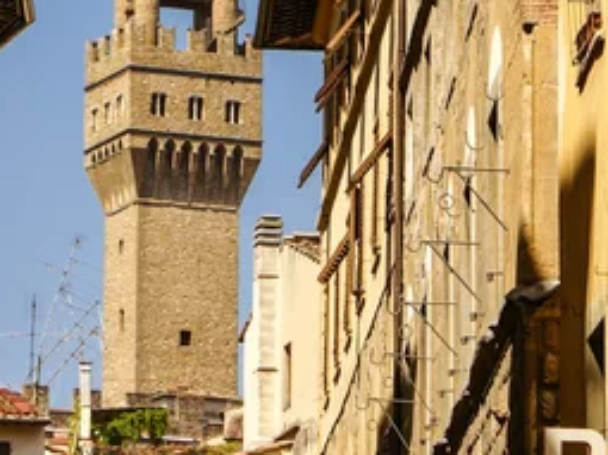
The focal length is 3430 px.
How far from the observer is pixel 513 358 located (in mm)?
18915

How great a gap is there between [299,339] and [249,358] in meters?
10.1

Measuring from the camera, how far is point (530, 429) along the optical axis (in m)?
18.4

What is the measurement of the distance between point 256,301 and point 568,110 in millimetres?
46588

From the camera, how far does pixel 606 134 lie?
16626 mm

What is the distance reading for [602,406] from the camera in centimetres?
1742

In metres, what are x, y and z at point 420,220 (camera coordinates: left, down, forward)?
(-0.95, -0.06, 28.10)

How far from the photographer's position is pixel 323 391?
148 ft

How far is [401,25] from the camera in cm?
3033

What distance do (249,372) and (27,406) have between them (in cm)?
618

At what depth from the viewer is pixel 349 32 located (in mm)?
38410

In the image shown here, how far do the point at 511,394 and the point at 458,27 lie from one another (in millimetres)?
5840

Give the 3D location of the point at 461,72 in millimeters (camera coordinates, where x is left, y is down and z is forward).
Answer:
(-1102, -1086, 24103)

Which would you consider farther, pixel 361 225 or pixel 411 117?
pixel 361 225

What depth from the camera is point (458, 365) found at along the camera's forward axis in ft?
80.4

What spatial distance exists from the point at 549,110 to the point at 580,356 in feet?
5.63

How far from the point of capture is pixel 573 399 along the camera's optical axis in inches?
708

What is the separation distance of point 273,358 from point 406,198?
36229 mm

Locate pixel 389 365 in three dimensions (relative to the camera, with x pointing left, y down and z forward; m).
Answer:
(-0.78, 1.26, 31.32)
